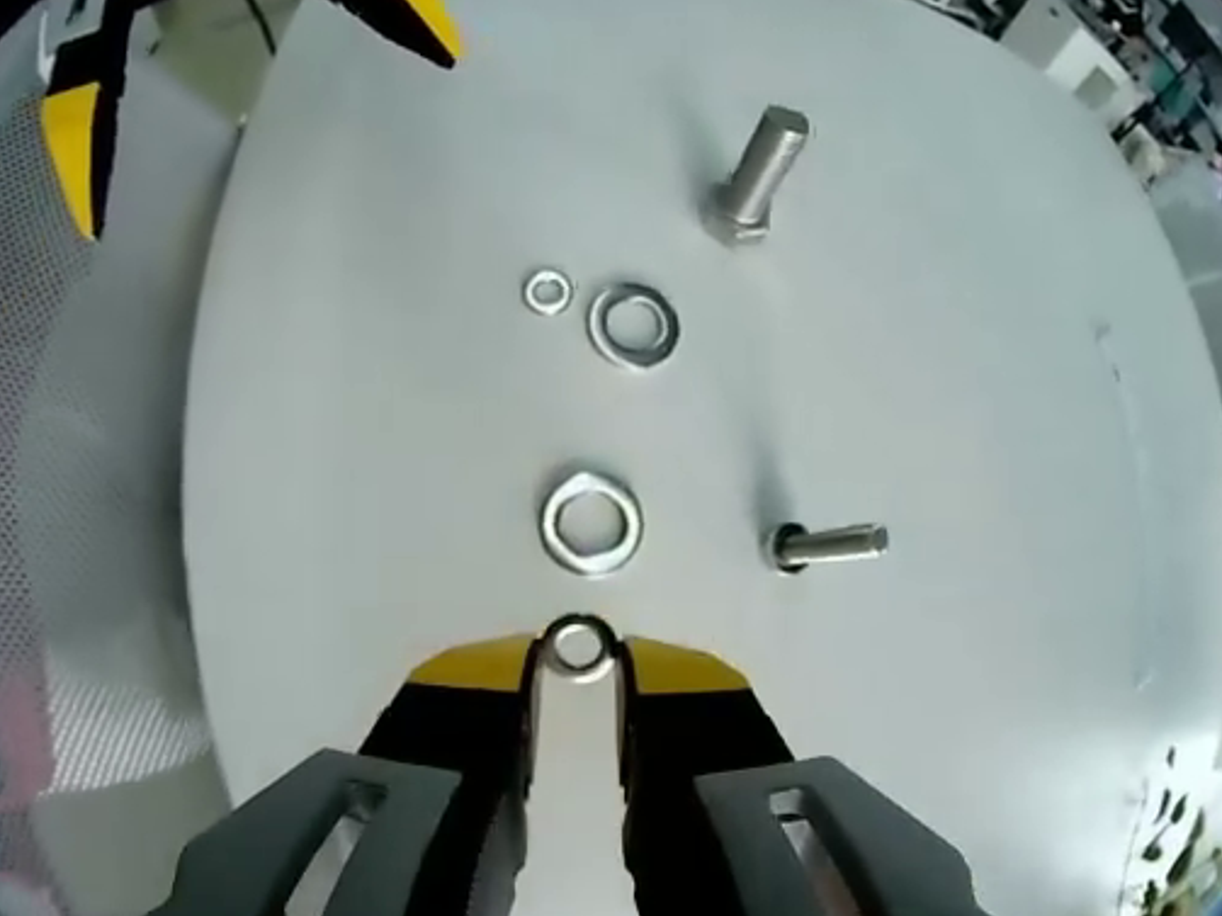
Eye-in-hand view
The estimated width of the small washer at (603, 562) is 1.3 inches.
